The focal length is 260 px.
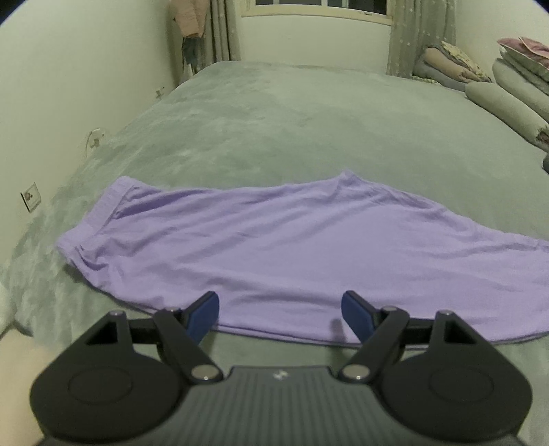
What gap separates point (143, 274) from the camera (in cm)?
17.6

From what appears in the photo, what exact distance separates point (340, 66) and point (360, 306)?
2489mm

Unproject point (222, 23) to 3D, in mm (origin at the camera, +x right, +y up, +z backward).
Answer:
(-495, 1801, -1559)

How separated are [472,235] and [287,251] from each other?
0.633ft

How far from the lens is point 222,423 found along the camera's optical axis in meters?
0.04

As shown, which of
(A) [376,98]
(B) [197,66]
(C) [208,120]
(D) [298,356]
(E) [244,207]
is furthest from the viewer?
(B) [197,66]

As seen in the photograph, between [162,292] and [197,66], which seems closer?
[162,292]

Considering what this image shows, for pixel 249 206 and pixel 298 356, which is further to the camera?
pixel 249 206

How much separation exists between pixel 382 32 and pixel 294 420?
269.7cm

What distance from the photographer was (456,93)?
102.4cm

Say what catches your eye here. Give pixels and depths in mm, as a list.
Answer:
- grey-green bed [308, 113]: 468 mm

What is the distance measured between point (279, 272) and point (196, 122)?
0.38m

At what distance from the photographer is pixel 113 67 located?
40.04 inches

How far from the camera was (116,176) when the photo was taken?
0.29 meters

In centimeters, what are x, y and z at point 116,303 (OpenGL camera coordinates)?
(-12.4, -5.1, -15.9)

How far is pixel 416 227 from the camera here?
0.713 feet

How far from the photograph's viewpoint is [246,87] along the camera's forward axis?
67.5cm

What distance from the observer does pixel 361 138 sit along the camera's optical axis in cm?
38.1
